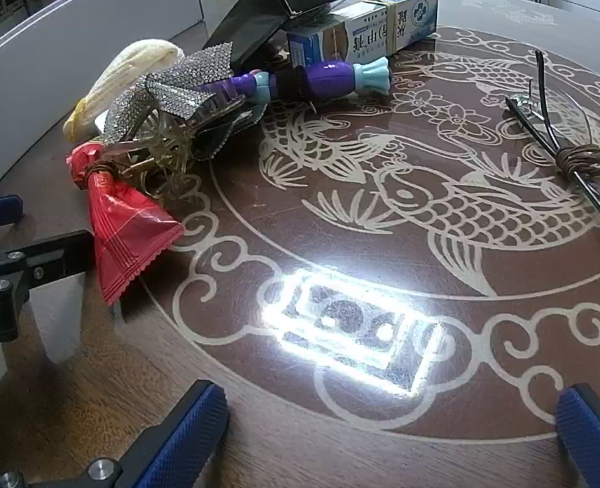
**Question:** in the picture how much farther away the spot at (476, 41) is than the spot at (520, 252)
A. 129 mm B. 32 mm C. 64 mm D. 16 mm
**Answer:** A.

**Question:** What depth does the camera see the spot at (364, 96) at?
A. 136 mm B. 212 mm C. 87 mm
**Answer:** B.

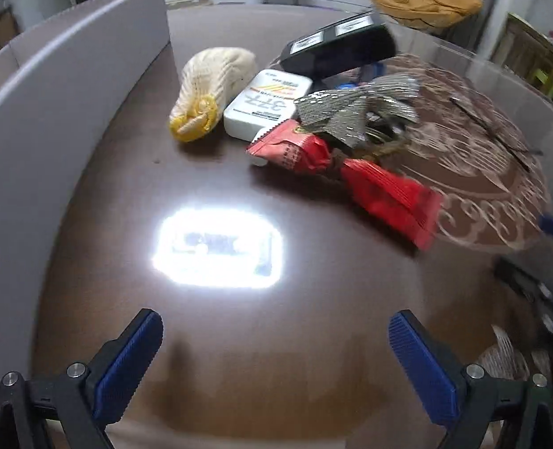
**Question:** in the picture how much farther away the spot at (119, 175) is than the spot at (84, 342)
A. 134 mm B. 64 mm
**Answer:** B.

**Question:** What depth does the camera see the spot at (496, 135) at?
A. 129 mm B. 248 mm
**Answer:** B.

